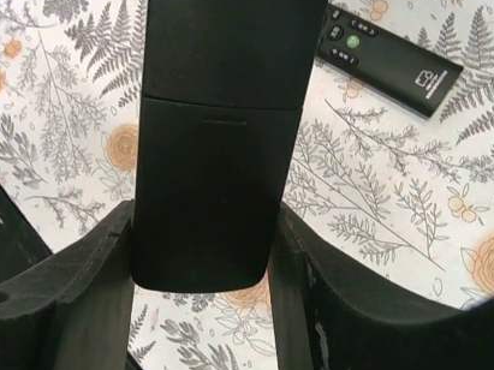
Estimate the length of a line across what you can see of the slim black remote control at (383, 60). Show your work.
Real span ~ 3.8 cm
Edges: (372, 85), (396, 35)
Apparent span = sqrt((396 - 372)**2 + (85 - 35)**2) = 55 px
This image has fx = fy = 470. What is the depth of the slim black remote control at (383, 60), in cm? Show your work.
Depth = focal length * real span / apparent span = 470 * 3.8 / 55 = 32.5 cm
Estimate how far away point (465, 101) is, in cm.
31.2
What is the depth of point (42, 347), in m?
0.062
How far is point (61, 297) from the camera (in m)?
0.076
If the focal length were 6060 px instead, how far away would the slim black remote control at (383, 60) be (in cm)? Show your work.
Depth = focal length * real span / apparent span = 6060 * 3.8 / 55 = 418.7 cm
